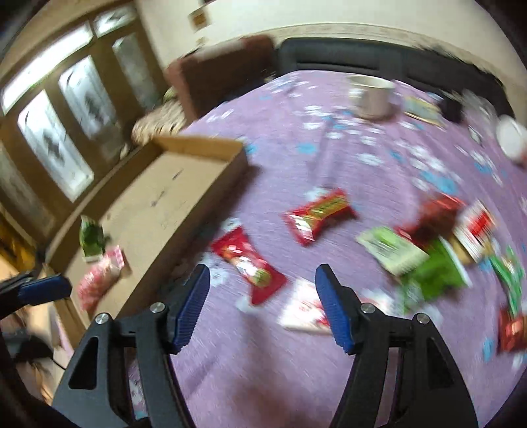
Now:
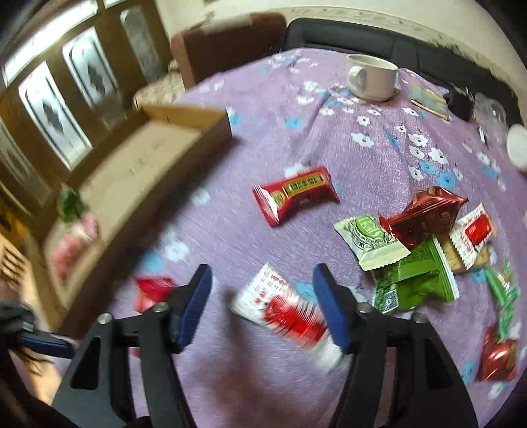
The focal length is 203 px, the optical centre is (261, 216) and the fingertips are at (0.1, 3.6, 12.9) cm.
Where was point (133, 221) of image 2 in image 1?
[166, 251]
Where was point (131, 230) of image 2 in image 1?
[165, 260]
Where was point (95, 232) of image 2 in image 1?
[122, 263]
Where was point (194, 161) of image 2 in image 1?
[219, 192]
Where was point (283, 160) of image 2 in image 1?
[303, 185]
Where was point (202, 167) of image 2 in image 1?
[228, 196]
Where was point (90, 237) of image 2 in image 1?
[117, 268]
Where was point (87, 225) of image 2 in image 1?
[113, 256]
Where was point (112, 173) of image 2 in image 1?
[132, 204]
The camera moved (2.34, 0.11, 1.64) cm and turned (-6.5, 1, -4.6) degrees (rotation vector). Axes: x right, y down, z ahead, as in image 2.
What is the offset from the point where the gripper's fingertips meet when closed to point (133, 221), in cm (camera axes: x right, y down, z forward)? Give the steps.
Match in image 1: (166, 251)
Lens distortion: too large to triangulate
Depth ≈ 15.2 cm
Right of the camera ≈ -11.1 cm
Down from the camera ≈ 0.4 cm
From the fingertips = (right, down, depth) - fingertips = (-11.1, 0.4, 15.2) - (0.1, 3.6, 12.9) = (-11.2, -3.2, 2.3) cm
Would closing now pinch that exact spot? no
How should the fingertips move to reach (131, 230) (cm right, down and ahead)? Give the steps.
Match in image 1: (165, 260)
Lens distortion: too large to triangulate
Depth ≈ 15.5 cm
Right of the camera ≈ -11.6 cm
Down from the camera ≈ 1.2 cm
From the fingertips = (right, down, depth) - fingertips = (-11.6, 1.2, 15.5) - (0.1, 3.6, 12.9) = (-11.7, -2.4, 2.6) cm
Would closing now pinch that exact spot? no
